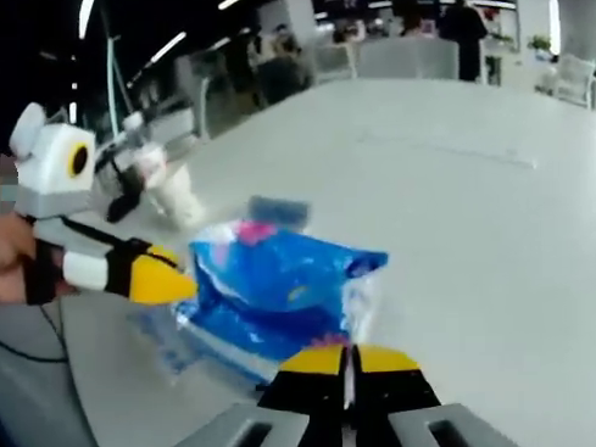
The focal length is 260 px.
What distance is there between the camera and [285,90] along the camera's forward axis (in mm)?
3333

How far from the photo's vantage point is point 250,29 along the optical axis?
120.64 inches

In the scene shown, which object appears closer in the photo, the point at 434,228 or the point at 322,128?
the point at 434,228

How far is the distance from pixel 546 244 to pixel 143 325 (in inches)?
15.92

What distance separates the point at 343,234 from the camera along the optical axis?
24.8cm

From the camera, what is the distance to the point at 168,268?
0.15 metres

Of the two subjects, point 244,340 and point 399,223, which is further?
point 399,223

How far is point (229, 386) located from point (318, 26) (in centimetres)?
398.5

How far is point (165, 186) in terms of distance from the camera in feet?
0.97

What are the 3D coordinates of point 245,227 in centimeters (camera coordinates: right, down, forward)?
(-3.7, 0.2, 18.1)

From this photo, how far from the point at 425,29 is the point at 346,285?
3393 mm

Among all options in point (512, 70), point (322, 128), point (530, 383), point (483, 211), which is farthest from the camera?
point (512, 70)

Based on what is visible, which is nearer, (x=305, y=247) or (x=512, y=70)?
(x=305, y=247)

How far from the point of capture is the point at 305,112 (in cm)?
64.5

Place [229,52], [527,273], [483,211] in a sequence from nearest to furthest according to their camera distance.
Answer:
1. [527,273]
2. [483,211]
3. [229,52]

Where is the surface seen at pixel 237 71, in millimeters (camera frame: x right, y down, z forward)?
(-1041, -2354, 3476)

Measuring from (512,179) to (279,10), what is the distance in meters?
3.87

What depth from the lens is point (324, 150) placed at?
411mm

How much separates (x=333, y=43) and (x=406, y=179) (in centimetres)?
280.6

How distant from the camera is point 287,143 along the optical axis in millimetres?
486

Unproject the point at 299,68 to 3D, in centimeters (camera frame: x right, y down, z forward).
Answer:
(-6.0, -208.6, 306.0)

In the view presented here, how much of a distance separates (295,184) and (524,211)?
0.29 m

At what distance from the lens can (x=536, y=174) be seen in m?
0.23
